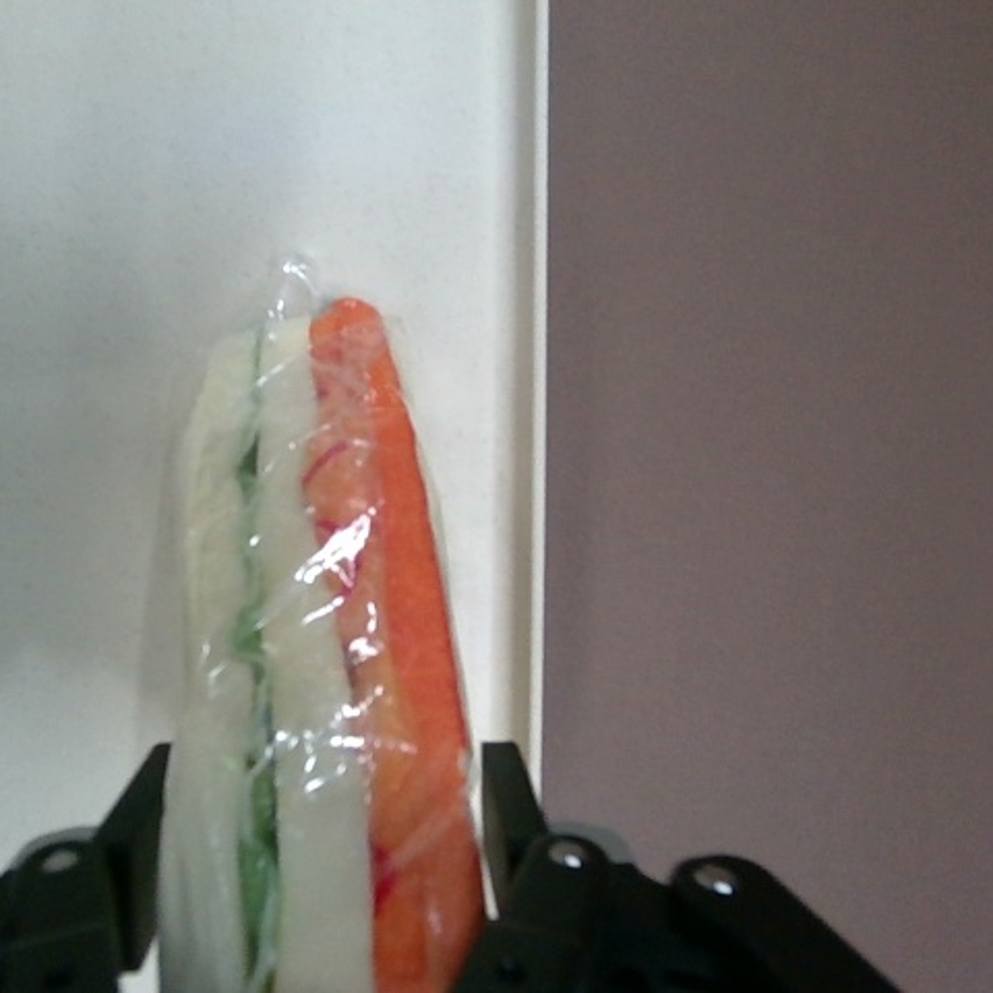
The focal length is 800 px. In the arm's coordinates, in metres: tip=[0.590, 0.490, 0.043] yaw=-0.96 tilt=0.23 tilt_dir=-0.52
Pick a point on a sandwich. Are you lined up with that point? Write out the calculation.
Sandwich: pixel (321, 683)
Spot straight below the gripper: (341, 771)
Offset right in the picture ≈ -0.006 m
Offset up in the picture ≈ 0.023 m
Picture right, in the arm's axes = (cos(yaw), sin(yaw)) = (cos(-0.96), sin(-0.96)) = (0.574, -0.819)
Picture up, in the arm's axes = (-sin(yaw), cos(yaw)) = (0.819, 0.574)
Move = offset right * picture right + offset up * picture up = -0.006 * (0.574, -0.819) + 0.023 * (0.819, 0.574) = (0.015, 0.018) m
Goal = tip + move = (0.590, 0.490) + (0.015, 0.018) = (0.605, 0.508) m
Length of the move = sqrt(0.015^2 + 0.018^2) = 0.023 m
Lined up (within 0.02 m)? 0.023 >= 0.02, so no
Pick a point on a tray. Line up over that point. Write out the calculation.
Tray: pixel (32, 311)
Spot straight below the gripper: (341, 771)
Offset right in the picture ≈ -0.065 m
Offset up in the picture ≈ 0.098 m
Picture right, in the arm's axes = (cos(yaw), sin(yaw)) = (cos(-0.96), sin(-0.96)) = (0.574, -0.819)
Picture up, in the arm's axes = (-sin(yaw), cos(yaw)) = (0.819, 0.574)
Move = offset right * picture right + offset up * picture up = -0.065 * (0.574, -0.819) + 0.098 * (0.819, 0.574) = (0.043, 0.109) m
Goal = tip + move = (0.590, 0.490) + (0.043, 0.109) = (0.633, 0.599) m
Length of the move = sqrt(0.043^2 + 0.109^2) = 0.117 m
Already lined up (within 0.02 m)? 0.117 >= 0.02, so no
